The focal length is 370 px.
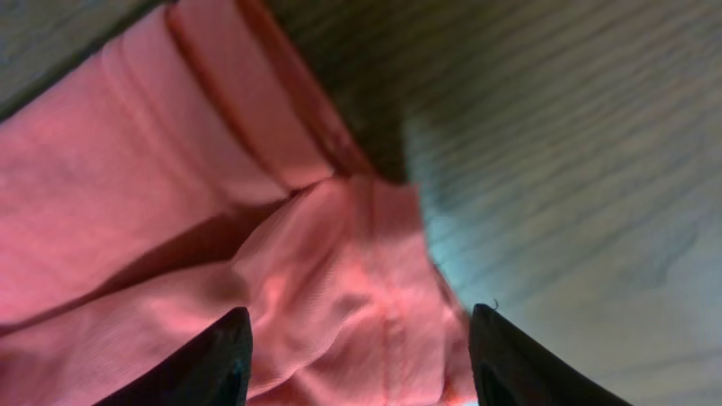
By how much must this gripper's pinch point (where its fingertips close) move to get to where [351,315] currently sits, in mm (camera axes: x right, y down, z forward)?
(-2, -4, 4)

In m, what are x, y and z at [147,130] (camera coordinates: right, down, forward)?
(-0.048, -0.016, 0.082)

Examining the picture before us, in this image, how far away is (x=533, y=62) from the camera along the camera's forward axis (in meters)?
0.09

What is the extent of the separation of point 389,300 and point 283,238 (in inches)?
1.33

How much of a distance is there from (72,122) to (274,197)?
0.05m

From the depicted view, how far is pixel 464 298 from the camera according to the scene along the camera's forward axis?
0.426 ft

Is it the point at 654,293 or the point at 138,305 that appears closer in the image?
the point at 138,305

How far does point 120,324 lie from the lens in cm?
9.0

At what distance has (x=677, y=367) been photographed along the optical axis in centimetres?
15.2

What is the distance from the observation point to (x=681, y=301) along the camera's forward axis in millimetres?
135

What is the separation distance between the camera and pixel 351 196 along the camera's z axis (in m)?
0.09

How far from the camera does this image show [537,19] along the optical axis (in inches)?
3.53

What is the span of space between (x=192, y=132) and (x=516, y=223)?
0.318ft

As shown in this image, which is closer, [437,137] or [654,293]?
[437,137]

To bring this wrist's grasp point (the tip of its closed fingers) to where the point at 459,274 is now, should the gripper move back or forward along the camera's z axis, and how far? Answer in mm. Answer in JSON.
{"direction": "forward", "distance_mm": 30}

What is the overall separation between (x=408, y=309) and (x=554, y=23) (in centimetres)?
8.3

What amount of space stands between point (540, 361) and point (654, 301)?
0.344 feet

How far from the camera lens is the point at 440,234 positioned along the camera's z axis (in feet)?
0.38

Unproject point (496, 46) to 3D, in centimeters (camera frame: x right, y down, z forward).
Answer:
(3.5, -3.9, 9.2)

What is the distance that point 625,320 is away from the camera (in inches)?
5.45

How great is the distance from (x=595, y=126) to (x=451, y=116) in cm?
4.2

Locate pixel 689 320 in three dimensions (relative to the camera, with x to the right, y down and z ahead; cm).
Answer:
(12.8, 4.6, 14.0)

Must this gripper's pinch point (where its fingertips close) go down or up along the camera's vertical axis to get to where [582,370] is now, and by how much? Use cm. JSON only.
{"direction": "down", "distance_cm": 3.5}

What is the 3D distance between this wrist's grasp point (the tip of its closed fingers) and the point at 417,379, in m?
0.03

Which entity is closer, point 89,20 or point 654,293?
point 89,20
